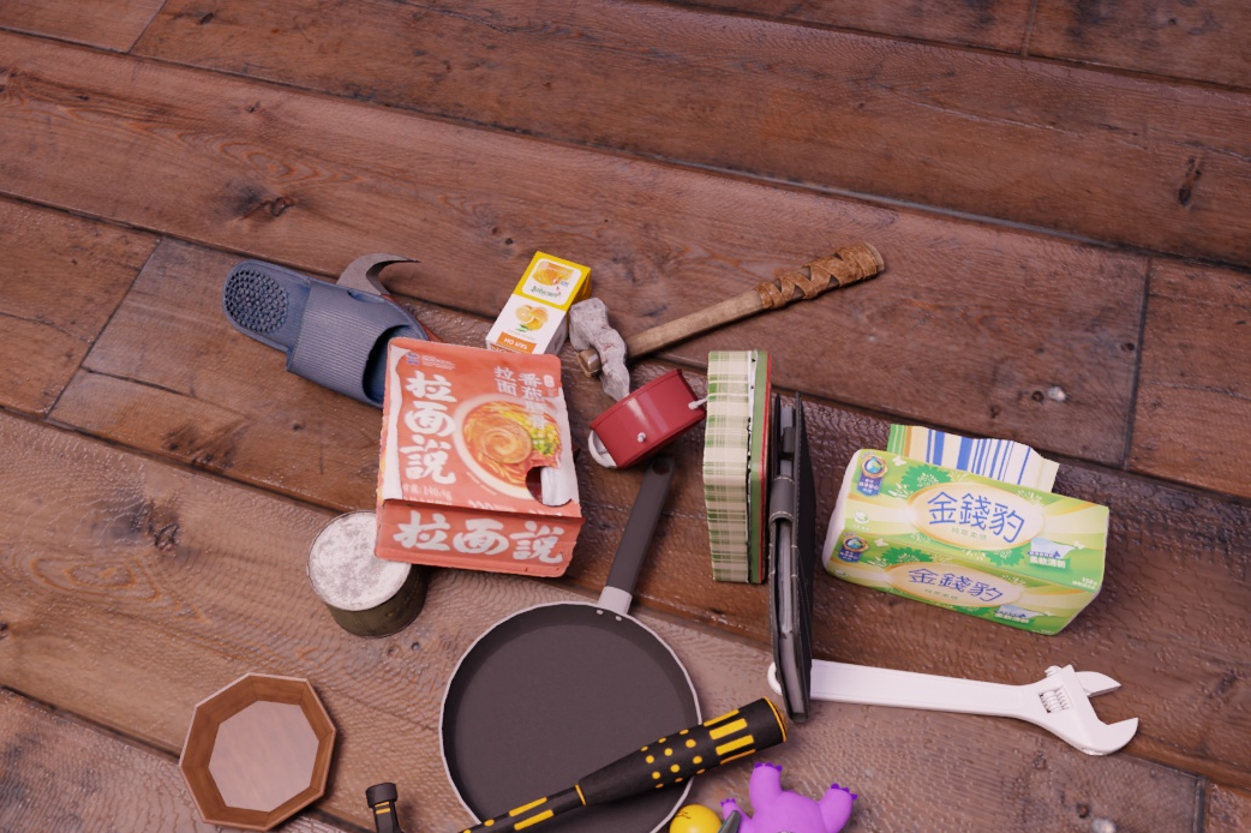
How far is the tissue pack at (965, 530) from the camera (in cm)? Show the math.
Edges: (835, 505), (1103, 577)
Actual size parallel to the image plane ≈ 22.7 cm
Size in pixels = √((1103 − 835)² + (577 − 505)²) = 278 px
Focal length ≈ 1100 px
Depth = focal length × actual size ÷ size in pixels = 1100 × 22.7 ÷ 278 = 89.8 cm
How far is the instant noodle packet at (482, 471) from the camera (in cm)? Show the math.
Edges: (479, 347), (479, 569)
Actual size parallel to the image plane ≈ 19.1 cm
Size in pixels = 569 − 347 = 222 px
Depth = focal length × actual size ÷ size in pixels = 1100 × 19.1 ÷ 222 = 94.6 cm
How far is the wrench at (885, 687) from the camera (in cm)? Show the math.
Edges: (812, 661), (1138, 726)
Actual size parallel to the image plane ≈ 26.2 cm
Size in pixels = √((1138 − 812)² + (726 − 661)²) = 332 px
Depth = focal length × actual size ÷ size in pixels = 1100 × 26.2 ÷ 332 = 86.8 cm
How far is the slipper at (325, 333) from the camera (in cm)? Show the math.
Edges: (247, 260), (423, 339)
Actual size parallel to the image plane ≈ 18.4 cm
Size in pixels = √((423 − 247)² + (339 − 260)²) = 193 px
Depth = focal length × actual size ÷ size in pixels = 1100 × 18.4 ÷ 193 = 104.9 cm
